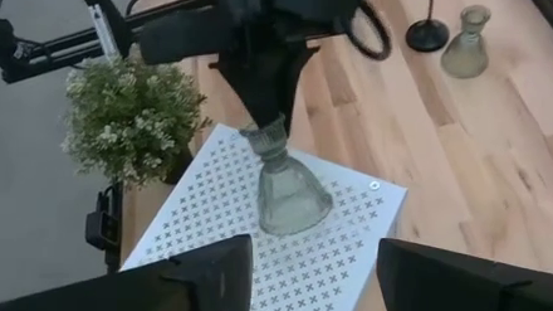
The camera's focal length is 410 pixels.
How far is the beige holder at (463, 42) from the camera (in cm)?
55.2
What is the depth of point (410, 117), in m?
0.608
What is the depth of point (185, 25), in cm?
27.0
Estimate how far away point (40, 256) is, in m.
1.671
